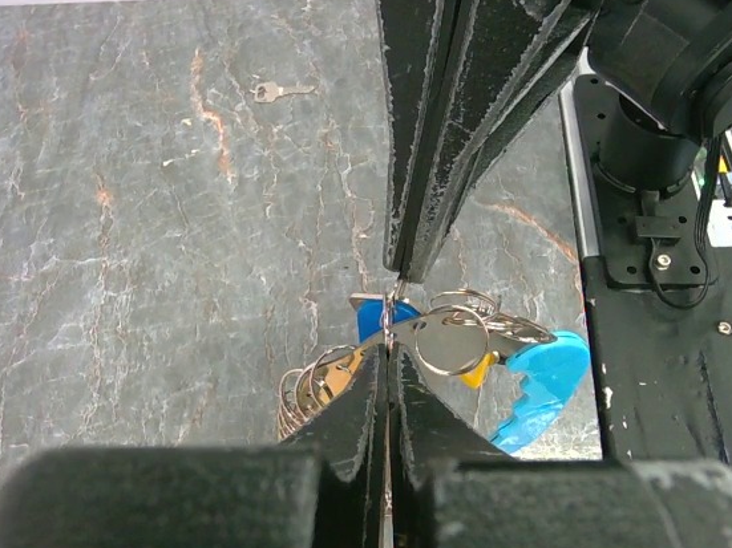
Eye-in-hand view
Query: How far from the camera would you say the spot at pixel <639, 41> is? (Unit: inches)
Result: About 10.6 inches
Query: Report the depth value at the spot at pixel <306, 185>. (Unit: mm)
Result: About 412 millimeters
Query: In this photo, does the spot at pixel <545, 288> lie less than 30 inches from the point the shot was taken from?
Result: Yes
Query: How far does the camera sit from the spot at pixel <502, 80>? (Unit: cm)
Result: About 10.4 centimeters
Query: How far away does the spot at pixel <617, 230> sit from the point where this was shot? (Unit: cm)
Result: About 34.6 centimeters
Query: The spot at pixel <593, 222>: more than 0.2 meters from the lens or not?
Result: Yes
